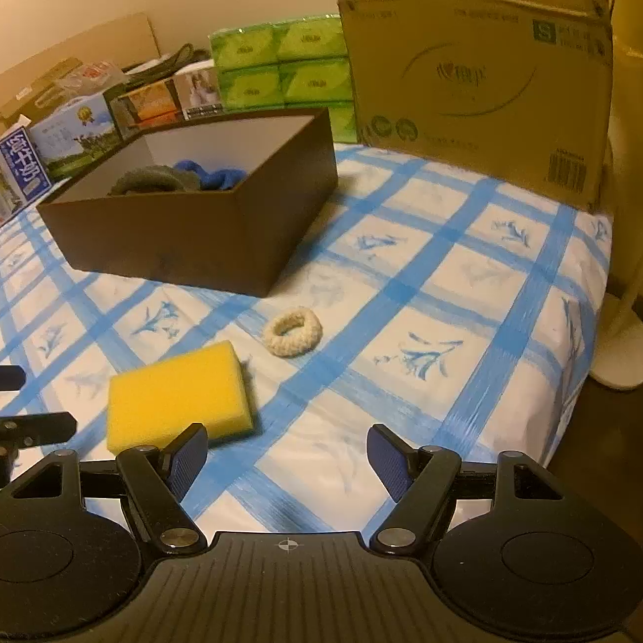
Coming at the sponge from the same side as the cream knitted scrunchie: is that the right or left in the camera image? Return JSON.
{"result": "right"}
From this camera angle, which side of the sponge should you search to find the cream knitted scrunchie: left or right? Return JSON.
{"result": "right"}
